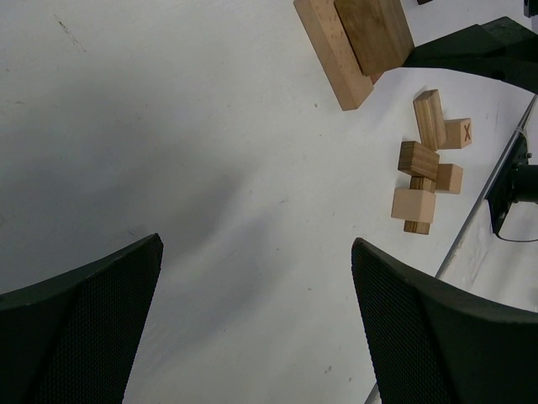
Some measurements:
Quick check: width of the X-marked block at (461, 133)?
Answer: 0.030 m
